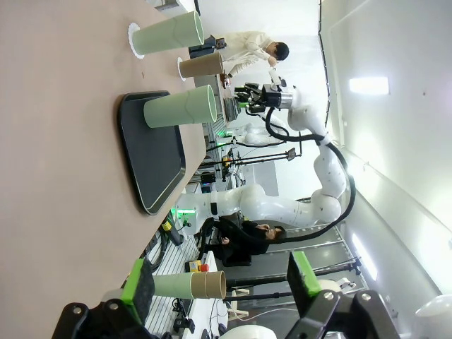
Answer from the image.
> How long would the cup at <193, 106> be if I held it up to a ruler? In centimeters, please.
It measures roughly 16.9 centimeters.
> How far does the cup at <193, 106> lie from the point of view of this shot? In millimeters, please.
Roughly 535 millimeters from the viewpoint.
